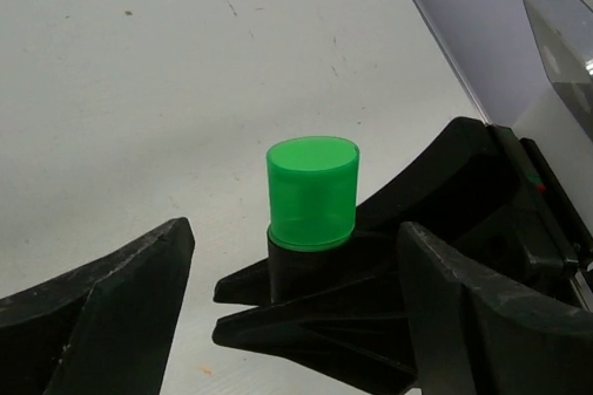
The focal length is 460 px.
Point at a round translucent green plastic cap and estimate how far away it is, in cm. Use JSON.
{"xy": [311, 169], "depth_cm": 12.4}
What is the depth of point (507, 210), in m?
0.135
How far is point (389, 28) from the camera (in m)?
0.609
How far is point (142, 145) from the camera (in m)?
0.415
